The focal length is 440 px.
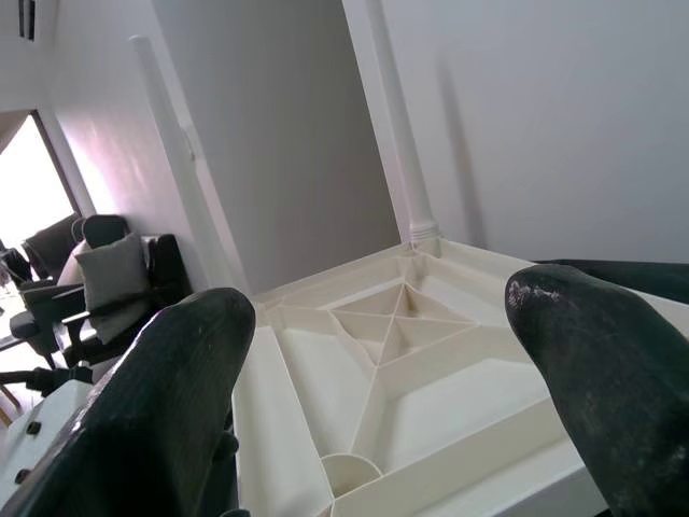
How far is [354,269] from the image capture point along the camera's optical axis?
584 mm

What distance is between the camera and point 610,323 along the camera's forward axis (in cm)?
6.9

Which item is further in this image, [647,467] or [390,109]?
[390,109]

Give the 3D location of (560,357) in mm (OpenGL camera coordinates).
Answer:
(39, -20, -80)

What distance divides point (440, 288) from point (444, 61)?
38.6 centimetres

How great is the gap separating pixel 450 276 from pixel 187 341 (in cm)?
48.7

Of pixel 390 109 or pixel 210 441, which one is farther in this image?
pixel 390 109

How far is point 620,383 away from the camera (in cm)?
6.6

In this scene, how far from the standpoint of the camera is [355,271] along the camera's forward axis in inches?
23.01

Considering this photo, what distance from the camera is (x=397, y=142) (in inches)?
24.05

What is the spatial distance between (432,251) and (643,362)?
0.54m

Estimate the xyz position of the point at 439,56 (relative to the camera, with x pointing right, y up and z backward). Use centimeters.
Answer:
(14.5, 31.2, -69.6)

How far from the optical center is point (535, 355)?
0.09 m

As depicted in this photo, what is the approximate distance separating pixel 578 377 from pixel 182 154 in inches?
23.25

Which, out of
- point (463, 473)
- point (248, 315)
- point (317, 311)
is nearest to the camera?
point (248, 315)

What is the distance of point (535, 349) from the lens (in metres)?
0.09

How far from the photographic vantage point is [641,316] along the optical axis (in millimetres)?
68

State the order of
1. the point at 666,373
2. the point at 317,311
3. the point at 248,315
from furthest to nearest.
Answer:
1. the point at 317,311
2. the point at 248,315
3. the point at 666,373

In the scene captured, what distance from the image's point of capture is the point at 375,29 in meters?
0.59

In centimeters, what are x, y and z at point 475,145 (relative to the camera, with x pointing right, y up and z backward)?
(19.8, 16.5, -68.3)

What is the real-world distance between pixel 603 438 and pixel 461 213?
68.2 centimetres
